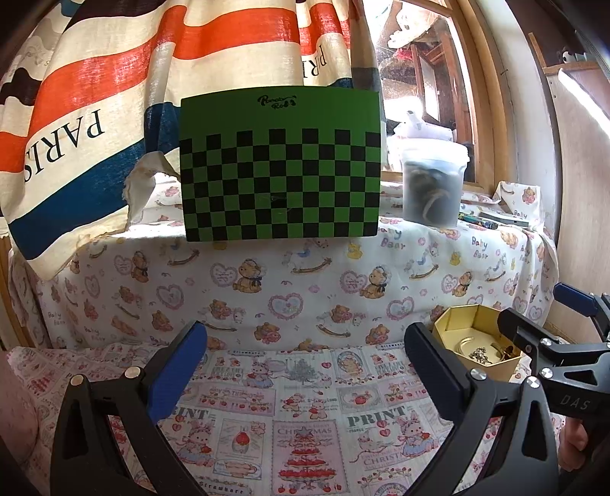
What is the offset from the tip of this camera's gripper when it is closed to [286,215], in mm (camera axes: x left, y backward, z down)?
(14, -61, -67)

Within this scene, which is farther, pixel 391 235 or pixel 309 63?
pixel 309 63

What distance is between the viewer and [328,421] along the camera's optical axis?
0.536ft

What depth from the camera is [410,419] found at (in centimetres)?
15.1

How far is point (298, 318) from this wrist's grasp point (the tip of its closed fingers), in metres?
0.12

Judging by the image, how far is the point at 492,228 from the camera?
9.88 inches

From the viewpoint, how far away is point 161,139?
0.18m

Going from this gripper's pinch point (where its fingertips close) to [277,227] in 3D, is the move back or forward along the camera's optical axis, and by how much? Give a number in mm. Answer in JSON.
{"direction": "forward", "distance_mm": 65}

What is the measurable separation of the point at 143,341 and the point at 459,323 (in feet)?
1.42

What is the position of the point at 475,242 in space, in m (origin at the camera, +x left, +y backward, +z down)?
(-0.210, -0.229, -0.015)

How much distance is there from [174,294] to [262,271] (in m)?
0.11

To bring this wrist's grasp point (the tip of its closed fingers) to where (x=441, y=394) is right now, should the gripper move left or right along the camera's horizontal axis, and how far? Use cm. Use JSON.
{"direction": "right", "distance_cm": 5.1}

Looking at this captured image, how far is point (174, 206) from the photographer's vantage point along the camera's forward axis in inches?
12.07

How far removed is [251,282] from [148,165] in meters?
0.15

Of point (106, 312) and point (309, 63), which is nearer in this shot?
point (106, 312)

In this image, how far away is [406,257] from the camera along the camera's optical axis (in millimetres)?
235

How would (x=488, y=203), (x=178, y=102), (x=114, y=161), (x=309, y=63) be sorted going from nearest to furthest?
1. (x=114, y=161)
2. (x=178, y=102)
3. (x=309, y=63)
4. (x=488, y=203)

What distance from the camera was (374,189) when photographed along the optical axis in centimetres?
18.9

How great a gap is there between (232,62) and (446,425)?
1.542 feet

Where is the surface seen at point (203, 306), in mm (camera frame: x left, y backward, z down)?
(109, -235, 57)

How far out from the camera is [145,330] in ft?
0.79

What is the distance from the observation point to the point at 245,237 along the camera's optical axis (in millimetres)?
196

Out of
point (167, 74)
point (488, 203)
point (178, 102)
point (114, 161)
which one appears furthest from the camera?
point (488, 203)

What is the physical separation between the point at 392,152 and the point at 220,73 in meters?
0.33

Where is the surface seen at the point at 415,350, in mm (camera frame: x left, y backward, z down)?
(-51, -91, 43)

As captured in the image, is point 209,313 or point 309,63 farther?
point 309,63

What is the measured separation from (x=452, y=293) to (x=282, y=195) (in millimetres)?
242
